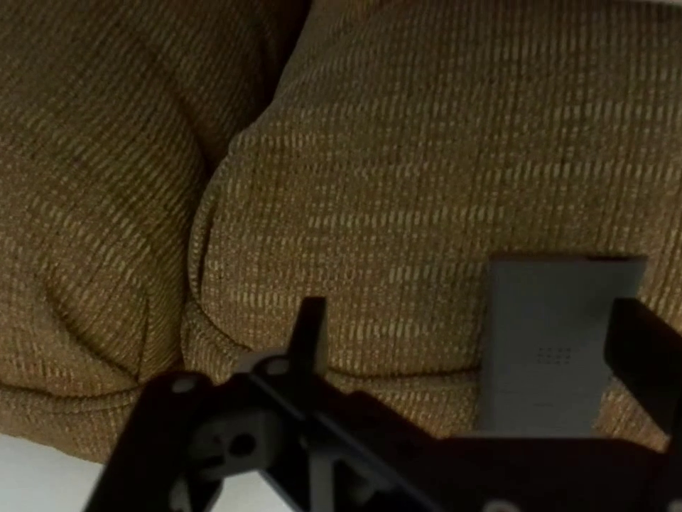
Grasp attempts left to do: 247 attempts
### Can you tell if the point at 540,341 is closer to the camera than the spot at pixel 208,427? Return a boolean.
False

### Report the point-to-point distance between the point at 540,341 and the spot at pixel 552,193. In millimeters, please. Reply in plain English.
About 54 mm, straight-line.

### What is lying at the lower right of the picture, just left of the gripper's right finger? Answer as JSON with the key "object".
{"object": "flat grey rectangular item with a small cluster of dots"}

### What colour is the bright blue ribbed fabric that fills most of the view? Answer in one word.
Brown

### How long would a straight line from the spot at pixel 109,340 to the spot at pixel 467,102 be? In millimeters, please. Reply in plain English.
It comes to 183 mm.

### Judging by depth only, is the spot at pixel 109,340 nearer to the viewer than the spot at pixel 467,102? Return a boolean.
False

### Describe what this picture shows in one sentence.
A dark gripper reaches over brown, textured cushions, with a flat grey rectangular object lying near its right finger.

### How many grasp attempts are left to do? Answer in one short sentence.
There are 247 attempts left to do.

